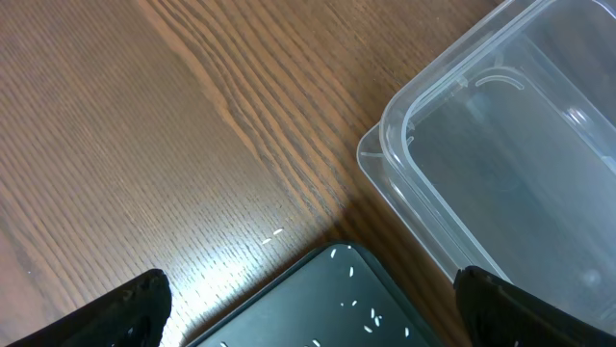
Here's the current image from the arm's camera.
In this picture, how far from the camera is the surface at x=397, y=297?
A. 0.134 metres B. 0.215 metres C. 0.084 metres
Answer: B
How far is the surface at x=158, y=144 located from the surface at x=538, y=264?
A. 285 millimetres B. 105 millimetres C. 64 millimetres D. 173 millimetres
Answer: A
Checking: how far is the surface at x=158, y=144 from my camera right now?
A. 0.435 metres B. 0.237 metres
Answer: B
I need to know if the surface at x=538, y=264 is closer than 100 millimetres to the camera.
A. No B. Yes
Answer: A
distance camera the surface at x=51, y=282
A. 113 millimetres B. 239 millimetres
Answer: B
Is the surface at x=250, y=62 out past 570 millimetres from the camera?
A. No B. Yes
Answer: A
